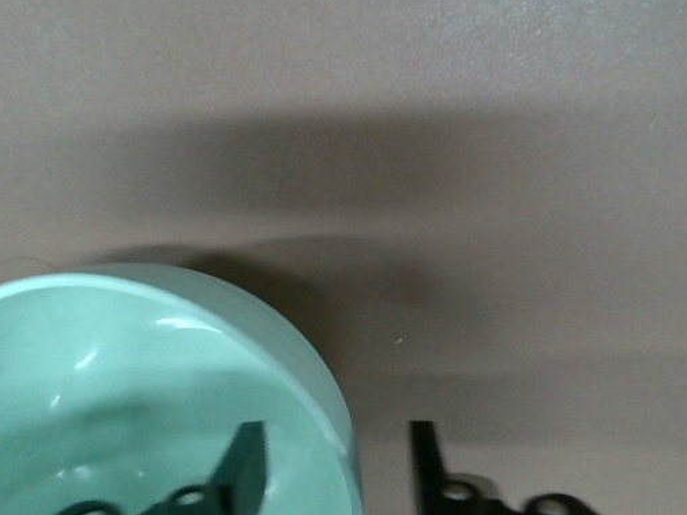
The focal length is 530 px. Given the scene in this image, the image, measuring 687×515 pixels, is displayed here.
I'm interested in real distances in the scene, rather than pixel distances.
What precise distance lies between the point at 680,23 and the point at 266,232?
0.131 m

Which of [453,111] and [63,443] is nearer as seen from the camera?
[453,111]

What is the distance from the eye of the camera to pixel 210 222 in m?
0.175

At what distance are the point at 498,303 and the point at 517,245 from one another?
0.020 m

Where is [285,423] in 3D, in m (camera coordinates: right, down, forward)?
(-0.020, 0.059, 0.188)

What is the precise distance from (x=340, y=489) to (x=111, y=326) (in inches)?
3.79

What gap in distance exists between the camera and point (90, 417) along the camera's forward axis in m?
0.197

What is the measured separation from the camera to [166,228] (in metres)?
0.179

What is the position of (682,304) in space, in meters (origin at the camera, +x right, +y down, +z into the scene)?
(0.103, 0.014, 0.154)

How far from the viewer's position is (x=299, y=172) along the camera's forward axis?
164mm

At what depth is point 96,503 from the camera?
116mm

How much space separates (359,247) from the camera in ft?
0.552

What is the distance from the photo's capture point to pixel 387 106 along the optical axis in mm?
153

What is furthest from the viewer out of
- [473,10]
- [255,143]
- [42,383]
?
[42,383]

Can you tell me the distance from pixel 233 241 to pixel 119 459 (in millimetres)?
97

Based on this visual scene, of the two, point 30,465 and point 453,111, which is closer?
point 453,111

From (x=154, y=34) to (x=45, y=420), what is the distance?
136 millimetres

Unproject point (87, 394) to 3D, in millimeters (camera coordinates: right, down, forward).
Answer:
(-92, 50, 195)

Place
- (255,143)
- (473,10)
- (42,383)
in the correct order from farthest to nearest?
(42,383)
(255,143)
(473,10)

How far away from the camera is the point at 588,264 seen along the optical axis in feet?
0.513

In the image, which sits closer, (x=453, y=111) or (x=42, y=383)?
(x=453, y=111)

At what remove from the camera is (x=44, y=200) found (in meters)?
0.185

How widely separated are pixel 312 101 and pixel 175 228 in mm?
63
